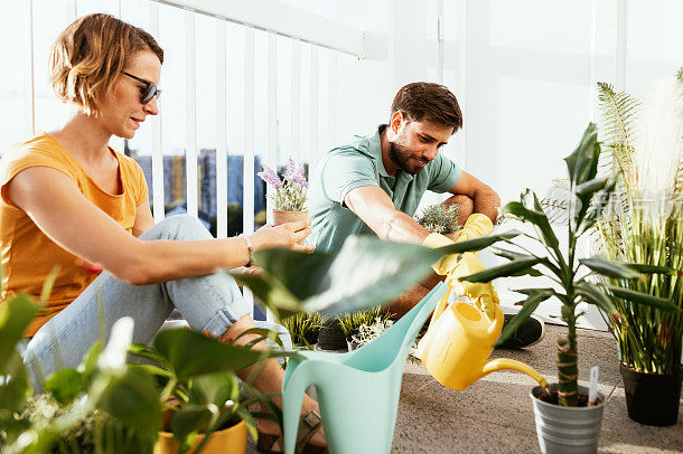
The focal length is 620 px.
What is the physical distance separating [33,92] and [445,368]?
134cm

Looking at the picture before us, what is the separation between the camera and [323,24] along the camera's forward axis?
2800 mm

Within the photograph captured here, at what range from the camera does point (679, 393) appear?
1576 millimetres

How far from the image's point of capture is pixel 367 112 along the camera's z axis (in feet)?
10.4

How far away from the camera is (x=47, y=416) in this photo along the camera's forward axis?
91 cm

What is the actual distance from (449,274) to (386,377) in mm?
408

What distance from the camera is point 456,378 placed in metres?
1.53

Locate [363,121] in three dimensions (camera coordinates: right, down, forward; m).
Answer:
(0.11, -0.55, 3.21)

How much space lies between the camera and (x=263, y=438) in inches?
55.3

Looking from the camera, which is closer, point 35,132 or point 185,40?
point 35,132

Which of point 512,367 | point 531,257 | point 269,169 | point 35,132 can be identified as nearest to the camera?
point 531,257

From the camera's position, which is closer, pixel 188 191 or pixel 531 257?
pixel 531 257

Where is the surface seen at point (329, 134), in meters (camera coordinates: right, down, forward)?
(-0.06, -0.48, 3.19)

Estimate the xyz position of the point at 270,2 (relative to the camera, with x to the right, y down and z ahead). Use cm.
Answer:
(-28, -90, 245)

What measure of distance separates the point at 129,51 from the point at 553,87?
2.01m

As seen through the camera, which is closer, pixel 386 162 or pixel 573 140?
pixel 386 162

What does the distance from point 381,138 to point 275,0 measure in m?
0.72

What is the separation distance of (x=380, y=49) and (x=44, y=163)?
2233 millimetres

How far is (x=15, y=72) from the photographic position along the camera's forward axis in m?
1.71

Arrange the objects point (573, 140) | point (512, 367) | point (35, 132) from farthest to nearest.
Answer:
point (573, 140)
point (35, 132)
point (512, 367)

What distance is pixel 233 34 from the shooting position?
2464 mm

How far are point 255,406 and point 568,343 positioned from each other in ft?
2.52

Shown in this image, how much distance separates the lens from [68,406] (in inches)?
35.7
